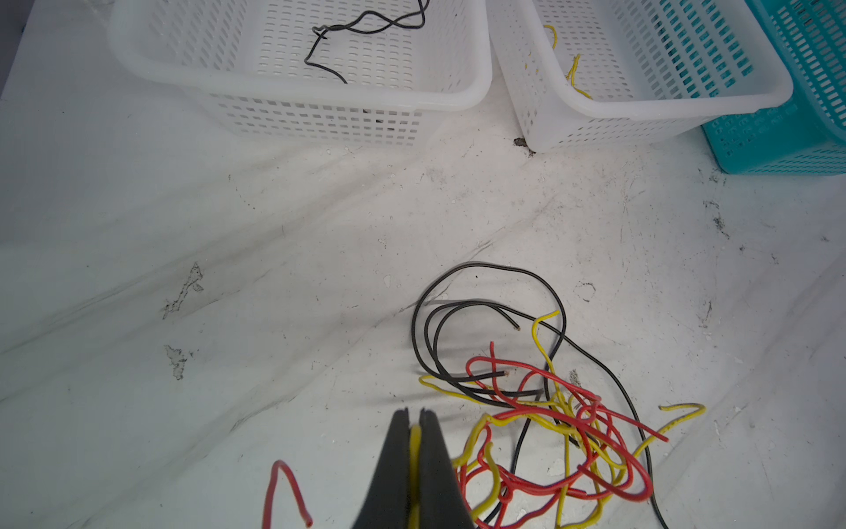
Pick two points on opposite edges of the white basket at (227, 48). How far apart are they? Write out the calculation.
Actual size ≈ 24.2 cm
Opposite edges: (134, 72), (491, 72)
Apparent size = 491 - 134 = 357 px
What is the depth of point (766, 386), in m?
0.304
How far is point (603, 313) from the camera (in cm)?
30.1
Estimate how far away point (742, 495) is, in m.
0.268
